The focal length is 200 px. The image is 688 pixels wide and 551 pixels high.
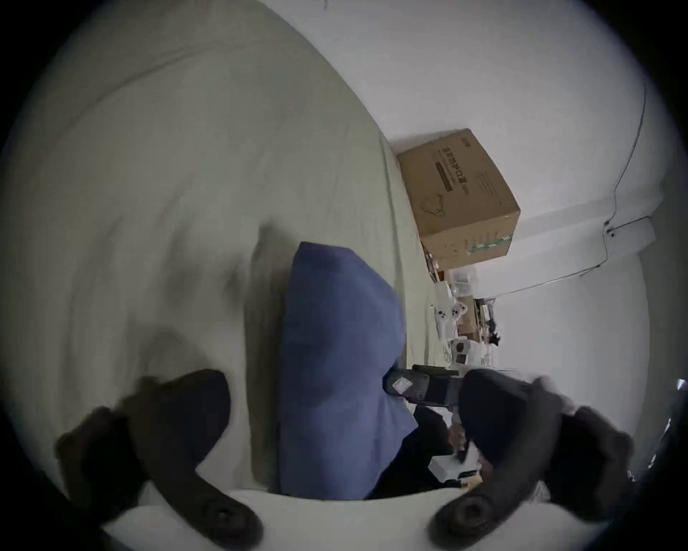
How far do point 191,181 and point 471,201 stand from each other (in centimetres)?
99.4

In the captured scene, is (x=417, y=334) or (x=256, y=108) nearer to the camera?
(x=256, y=108)

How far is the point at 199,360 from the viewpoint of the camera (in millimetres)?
85

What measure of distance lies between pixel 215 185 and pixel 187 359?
0.11 m

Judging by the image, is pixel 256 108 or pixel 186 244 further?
pixel 256 108

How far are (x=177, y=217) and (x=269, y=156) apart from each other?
11.5cm

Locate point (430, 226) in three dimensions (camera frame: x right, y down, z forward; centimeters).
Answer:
(39.3, -22.8, 86.0)

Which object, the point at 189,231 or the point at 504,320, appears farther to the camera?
the point at 504,320

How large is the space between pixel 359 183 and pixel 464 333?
5.871 ft

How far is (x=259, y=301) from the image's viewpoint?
0.13m

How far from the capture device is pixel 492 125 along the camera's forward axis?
76.2 cm

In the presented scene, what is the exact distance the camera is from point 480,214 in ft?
2.42

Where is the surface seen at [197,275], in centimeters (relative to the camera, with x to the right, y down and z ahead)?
(-8.3, -0.1, 9.7)

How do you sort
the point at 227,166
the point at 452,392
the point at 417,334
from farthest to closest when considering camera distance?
1. the point at 417,334
2. the point at 452,392
3. the point at 227,166

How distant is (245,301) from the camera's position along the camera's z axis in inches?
4.75

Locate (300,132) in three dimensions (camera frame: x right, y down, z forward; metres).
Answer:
(-0.058, -0.193, 0.225)

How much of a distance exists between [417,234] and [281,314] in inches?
30.66

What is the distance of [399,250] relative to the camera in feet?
1.53

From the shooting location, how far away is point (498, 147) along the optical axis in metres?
0.90

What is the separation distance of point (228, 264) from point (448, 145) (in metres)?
1.26

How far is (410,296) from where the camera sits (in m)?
0.46

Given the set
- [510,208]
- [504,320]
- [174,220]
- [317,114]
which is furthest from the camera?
[504,320]

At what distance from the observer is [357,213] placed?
1.008ft
